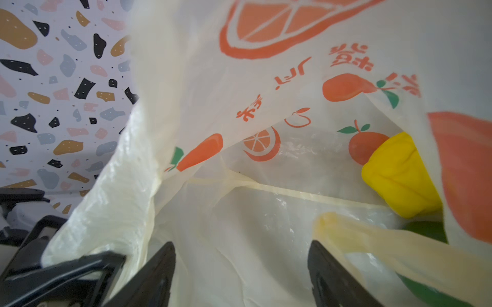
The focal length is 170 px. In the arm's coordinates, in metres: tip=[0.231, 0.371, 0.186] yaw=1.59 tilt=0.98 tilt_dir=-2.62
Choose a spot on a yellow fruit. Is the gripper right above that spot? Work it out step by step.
Yellow fruit: pixel (395, 174)
Spot straight below the gripper: (313, 232)
Offset right in the image ≈ 0.087 m
Offset up in the image ≈ 0.050 m
Image right, in the arm's axes = (cos(yaw), sin(yaw)) = (cos(1.59), sin(1.59)) = (-0.019, 1.000)
Image up, in the arm's axes = (-sin(yaw), cos(yaw)) = (-1.000, -0.019)
Move = offset right * image right + offset up * image up = 0.087 * (-0.019, 1.000) + 0.050 * (-1.000, -0.019) = (-0.052, 0.086) m
New position = tip + move = (0.231, 0.371) + (-0.052, 0.086) = (0.179, 0.457) m
Distance to move = sqrt((-0.052)^2 + 0.086^2) = 0.100 m
Lined up (within 0.02 m)? 0.100 >= 0.02, so no
